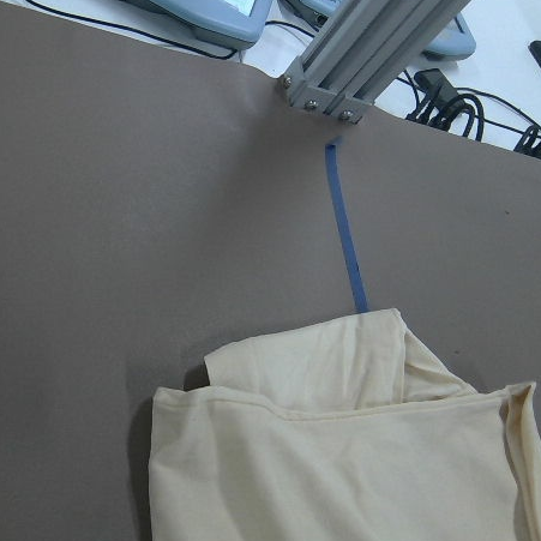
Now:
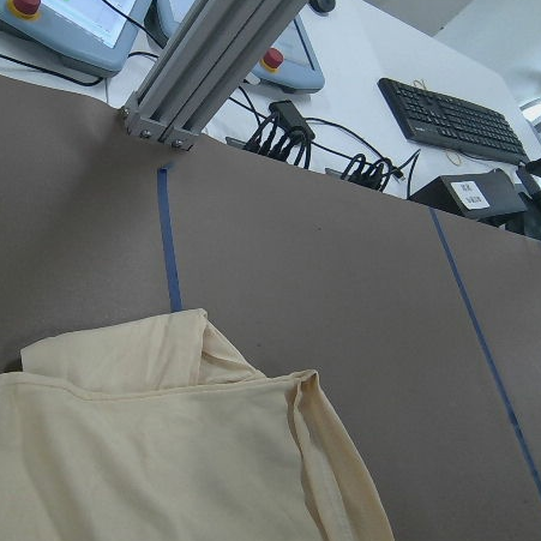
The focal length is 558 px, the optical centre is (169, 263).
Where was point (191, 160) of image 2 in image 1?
[360, 134]
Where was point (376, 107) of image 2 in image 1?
[530, 74]
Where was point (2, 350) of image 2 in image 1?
[181, 356]
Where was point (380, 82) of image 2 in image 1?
[533, 45]
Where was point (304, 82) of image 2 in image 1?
[452, 47]
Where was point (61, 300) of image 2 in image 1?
[238, 298]
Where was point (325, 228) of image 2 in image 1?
[514, 211]
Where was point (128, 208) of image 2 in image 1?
[298, 190]
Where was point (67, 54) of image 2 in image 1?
[202, 25]
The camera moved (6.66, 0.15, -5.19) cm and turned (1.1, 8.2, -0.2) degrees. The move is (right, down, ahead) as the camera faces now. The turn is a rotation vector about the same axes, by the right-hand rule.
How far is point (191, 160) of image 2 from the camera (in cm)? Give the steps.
Match in image 1: (360, 134)
Lens distortion: small
Without the rotation = (360, 134) rotated by (-1.1, -8.2, 0.2) degrees = (274, 150)
Parallax in x = 274 − 191 = 83 px
Pixels from centre = 274 − 169 = 105 px
Depth = (focal length × move right − pixels from centre × move ahead) ÷ parallax = (558 × 6.66 − 105 × (-5.19)) ÷ 83 = (3716.28 − (-544.95)) ÷ 83 = 4261.23 ÷ 83 = 51.3 cm
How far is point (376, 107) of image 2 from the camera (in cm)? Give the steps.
Match in image 1: (530, 74)
Lens distortion: small
Without the rotation = (530, 74) rotated by (-1.1, -8.2, 0.2) degrees = (425, 101)
Parallax in x = 425 − 376 = 49 px
Pixels from centre = 425 − 169 = 256 px
Depth = (focal length × move right − pixels from centre × move ahead) ÷ parallax = (558 × 6.66 − 256 × (-5.19)) ÷ 49 = (3716.28 − (-1328.64)) ÷ 49 = 5044.92 ÷ 49 = 103.0 cm
